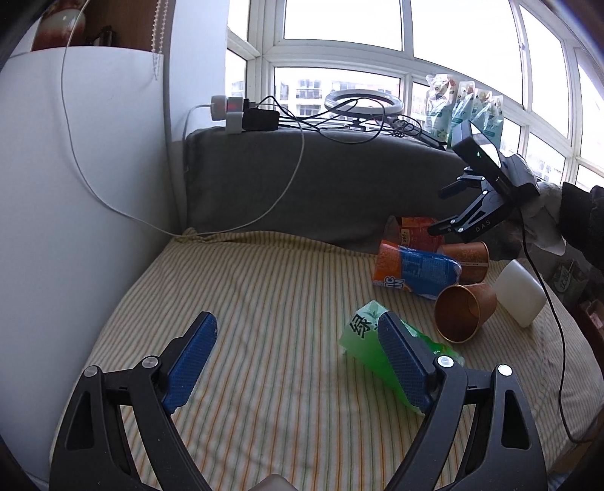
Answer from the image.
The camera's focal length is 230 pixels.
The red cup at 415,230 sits 34.5 cm from the camera.
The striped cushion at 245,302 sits 28.4 cm from the camera.
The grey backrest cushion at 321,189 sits 38.1 cm from the camera.
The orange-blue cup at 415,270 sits 27.1 cm from the camera.
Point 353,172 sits 36.1 cm from the camera.
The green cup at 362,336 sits 19.3 cm from the camera.
